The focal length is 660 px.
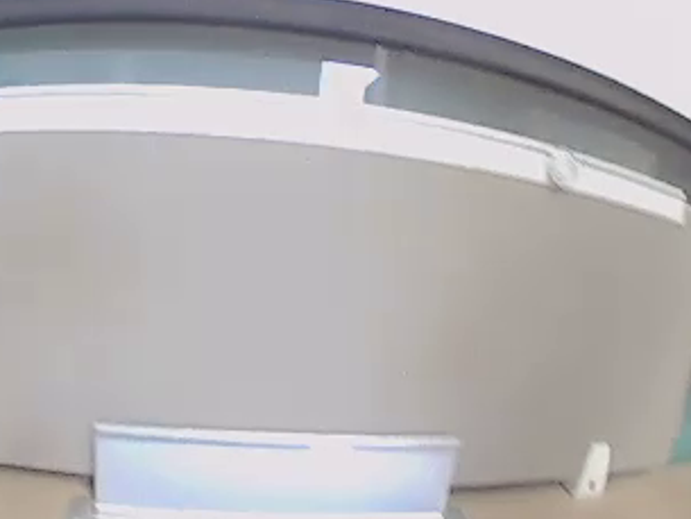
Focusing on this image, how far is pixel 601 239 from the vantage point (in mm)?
555

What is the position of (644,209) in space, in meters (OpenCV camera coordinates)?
(0.312, -0.061, 0.563)

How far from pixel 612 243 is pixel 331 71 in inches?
12.08

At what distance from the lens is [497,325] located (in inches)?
21.58

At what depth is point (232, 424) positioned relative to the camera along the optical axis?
51.8cm

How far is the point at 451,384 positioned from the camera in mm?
551

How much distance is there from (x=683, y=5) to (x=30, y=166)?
0.76 m

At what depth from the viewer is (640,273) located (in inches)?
22.58

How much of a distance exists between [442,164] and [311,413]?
0.23 m

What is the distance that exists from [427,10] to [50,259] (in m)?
0.38

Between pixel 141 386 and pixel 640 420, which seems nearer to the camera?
pixel 141 386

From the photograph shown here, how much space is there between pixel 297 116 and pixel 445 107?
5.44 inches

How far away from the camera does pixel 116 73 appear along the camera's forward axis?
1.575 feet

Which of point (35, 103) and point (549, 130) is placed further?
point (549, 130)

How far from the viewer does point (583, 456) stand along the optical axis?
60.3cm

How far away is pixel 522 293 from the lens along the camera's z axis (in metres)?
0.55

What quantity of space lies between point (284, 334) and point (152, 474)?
6.33 inches

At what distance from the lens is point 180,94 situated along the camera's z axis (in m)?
0.46

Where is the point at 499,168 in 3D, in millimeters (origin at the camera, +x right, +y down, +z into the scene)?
(133, -79, 520)

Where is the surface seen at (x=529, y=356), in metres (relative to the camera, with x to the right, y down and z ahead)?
(0.172, 0.085, 0.562)
